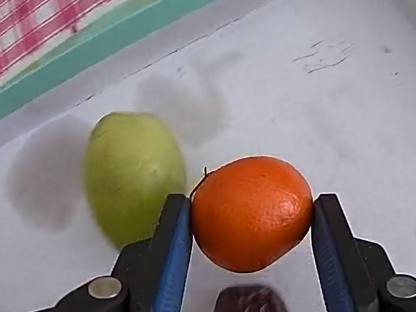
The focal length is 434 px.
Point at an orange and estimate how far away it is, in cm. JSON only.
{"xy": [254, 214], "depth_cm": 10.7}
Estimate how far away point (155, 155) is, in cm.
14.2
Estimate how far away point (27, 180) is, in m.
0.182
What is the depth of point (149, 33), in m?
0.182
